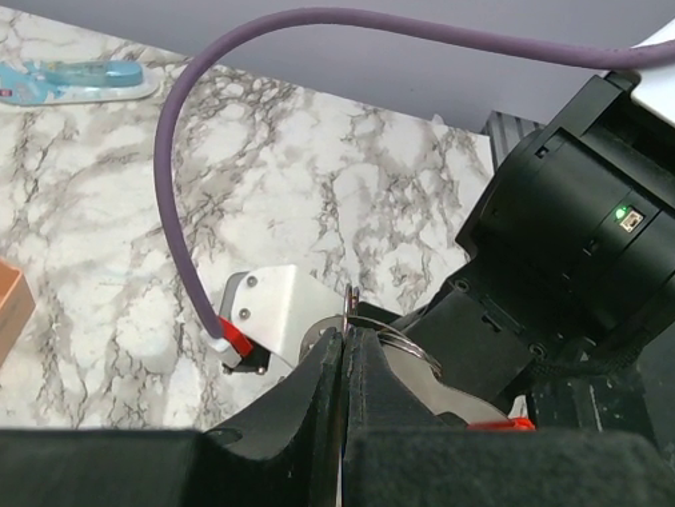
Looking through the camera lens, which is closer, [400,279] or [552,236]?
[552,236]

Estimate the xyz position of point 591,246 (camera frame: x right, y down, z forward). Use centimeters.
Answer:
(8.7, -0.3, 17.3)

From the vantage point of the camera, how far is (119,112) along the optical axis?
580mm

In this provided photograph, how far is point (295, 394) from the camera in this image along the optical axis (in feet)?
0.307

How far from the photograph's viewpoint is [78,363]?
1.301ft

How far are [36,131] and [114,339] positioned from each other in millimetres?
255

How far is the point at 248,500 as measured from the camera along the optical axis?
4.4cm

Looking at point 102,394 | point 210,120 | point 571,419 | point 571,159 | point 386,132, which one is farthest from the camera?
point 386,132

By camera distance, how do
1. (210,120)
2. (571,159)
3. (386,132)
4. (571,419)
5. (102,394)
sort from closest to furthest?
1. (571,159)
2. (102,394)
3. (571,419)
4. (210,120)
5. (386,132)

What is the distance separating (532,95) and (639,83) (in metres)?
0.577

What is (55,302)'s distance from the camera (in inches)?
16.72

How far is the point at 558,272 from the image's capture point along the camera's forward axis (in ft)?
0.606

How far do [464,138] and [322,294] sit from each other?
48.1 centimetres

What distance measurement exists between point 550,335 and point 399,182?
1.416ft

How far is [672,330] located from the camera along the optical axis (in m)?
0.549

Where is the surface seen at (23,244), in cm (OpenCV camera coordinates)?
(-26.1, -0.7, 45.2)

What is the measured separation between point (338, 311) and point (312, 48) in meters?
0.499

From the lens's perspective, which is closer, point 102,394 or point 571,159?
point 571,159

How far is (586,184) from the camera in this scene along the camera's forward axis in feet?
0.575

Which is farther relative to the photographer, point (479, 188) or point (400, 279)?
point (479, 188)

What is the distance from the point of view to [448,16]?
64.5 centimetres

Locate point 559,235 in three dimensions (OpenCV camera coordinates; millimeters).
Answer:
(79, -6, 180)

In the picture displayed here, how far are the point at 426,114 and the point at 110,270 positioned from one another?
1.594 feet
